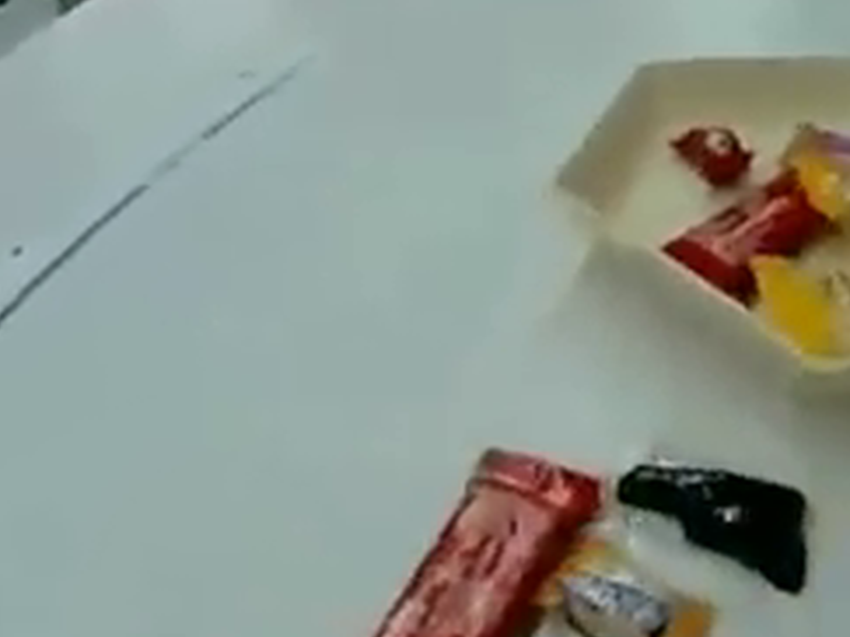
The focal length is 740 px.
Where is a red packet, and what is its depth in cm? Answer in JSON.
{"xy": [466, 596], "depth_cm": 16.7}
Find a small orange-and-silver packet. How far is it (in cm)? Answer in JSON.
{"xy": [624, 617], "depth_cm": 16.3}
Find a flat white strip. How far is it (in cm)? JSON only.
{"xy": [120, 194], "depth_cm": 35.0}
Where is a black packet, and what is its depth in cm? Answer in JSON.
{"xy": [715, 519], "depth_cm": 17.9}
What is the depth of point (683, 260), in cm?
23.4
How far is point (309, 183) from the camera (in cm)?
32.4
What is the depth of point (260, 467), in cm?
21.8
